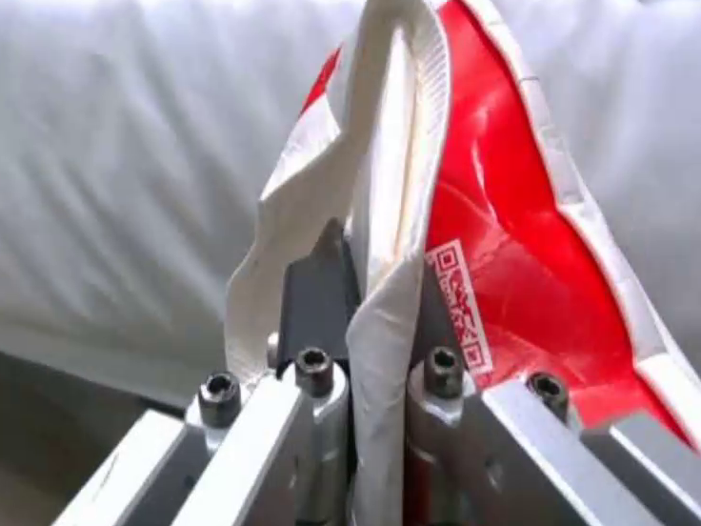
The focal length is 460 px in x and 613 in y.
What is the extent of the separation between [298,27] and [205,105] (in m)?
0.08

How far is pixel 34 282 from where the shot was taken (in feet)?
1.39

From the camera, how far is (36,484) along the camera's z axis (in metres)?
0.69

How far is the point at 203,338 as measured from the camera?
1.187 ft

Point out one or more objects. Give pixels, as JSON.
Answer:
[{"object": "red-and-white crumpled carton", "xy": [509, 292]}]

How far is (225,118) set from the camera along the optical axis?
30.7 centimetres

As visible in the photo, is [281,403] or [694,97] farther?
[694,97]

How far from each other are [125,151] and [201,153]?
0.07 meters

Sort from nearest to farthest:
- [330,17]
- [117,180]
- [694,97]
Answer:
[694,97], [330,17], [117,180]

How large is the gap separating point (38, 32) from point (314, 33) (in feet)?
0.84

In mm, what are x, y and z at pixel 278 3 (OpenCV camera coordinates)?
(-48, -129, 299)

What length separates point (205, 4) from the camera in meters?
0.32

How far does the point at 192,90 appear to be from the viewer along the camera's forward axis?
314 mm

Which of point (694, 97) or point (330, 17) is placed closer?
point (694, 97)

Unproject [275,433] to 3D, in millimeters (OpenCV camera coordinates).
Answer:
(-13, 21, 77)

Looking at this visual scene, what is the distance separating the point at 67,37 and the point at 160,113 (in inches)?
4.45

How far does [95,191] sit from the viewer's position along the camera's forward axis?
361mm

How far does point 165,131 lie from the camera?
0.33m
